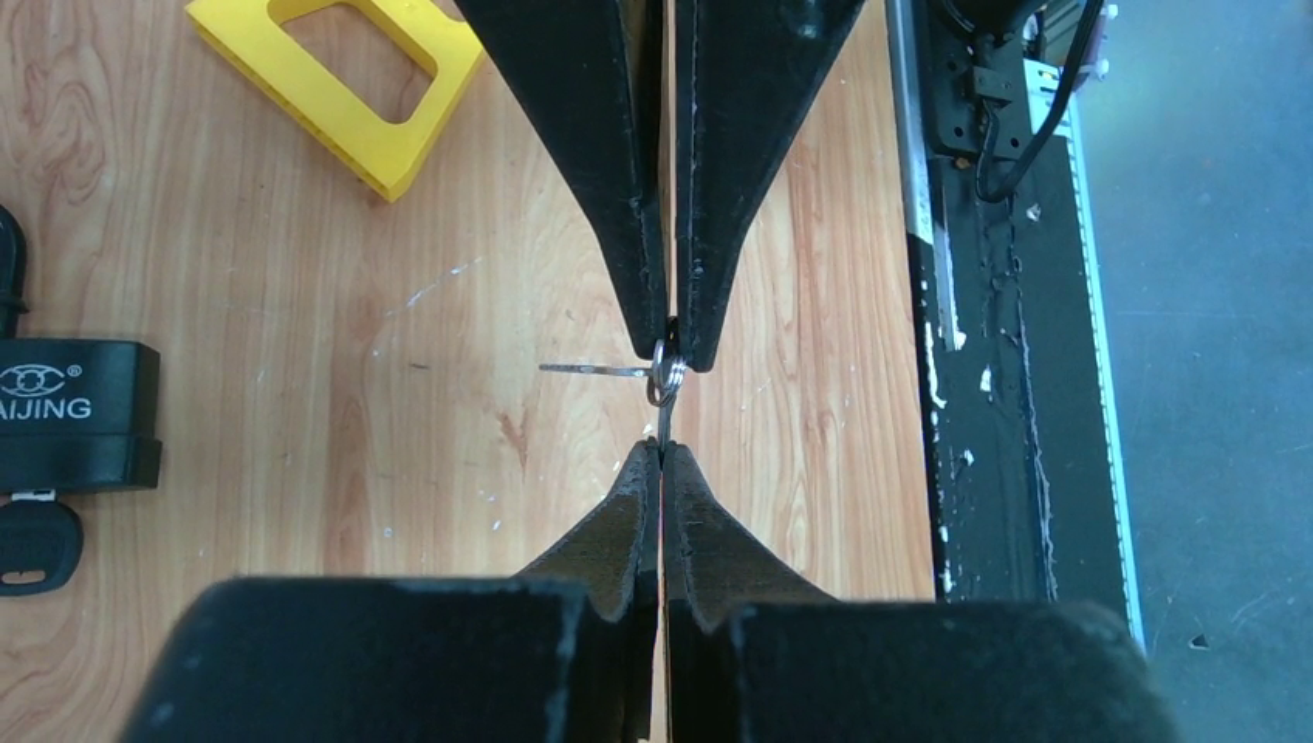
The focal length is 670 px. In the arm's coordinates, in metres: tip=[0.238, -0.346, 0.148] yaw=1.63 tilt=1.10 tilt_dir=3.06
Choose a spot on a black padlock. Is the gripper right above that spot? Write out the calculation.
Black padlock: pixel (79, 386)
Where the gripper would land: (572, 479)
Error right in the picture ≈ -0.161 m
Error up in the picture ≈ 0.024 m
Picture right, in the arm's axes = (cos(yaw), sin(yaw)) = (cos(1.63), sin(1.63)) = (-0.059, 0.998)
Picture up, in the arm's axes = (-sin(yaw), cos(yaw)) = (-0.998, -0.059)
Move = error right * picture right + error up * picture up = -0.161 * (-0.059, 0.998) + 0.024 * (-0.998, -0.059) = (-0.014, -0.162) m
Target = tip + move = (0.238, -0.346) + (-0.014, -0.162) = (0.224, -0.508) m
Length of the move = sqrt((-0.014)^2 + (-0.162)^2) = 0.163 m
Lined up (within 0.02 m)? 0.163 >= 0.02, so no
